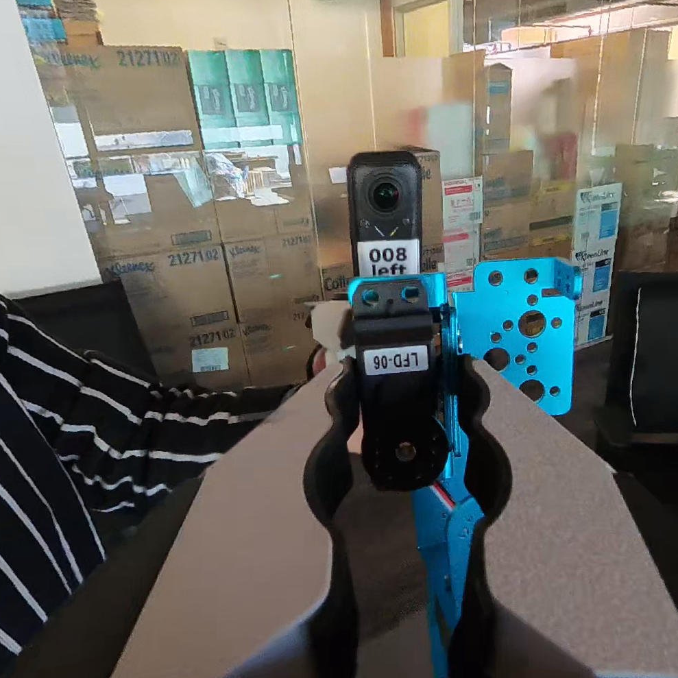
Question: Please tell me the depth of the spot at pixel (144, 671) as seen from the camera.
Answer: Around 0.2 feet

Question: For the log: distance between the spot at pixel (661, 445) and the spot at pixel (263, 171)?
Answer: Around 6.1 feet

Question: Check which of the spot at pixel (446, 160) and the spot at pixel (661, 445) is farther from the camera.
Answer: The spot at pixel (446, 160)

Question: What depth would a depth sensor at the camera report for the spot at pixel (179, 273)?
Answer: Around 7.9 feet

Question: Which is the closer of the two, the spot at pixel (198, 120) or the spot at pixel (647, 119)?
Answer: The spot at pixel (198, 120)

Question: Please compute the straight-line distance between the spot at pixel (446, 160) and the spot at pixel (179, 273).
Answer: Around 4.5 feet

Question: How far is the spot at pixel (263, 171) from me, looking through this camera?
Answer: Around 8.0 feet

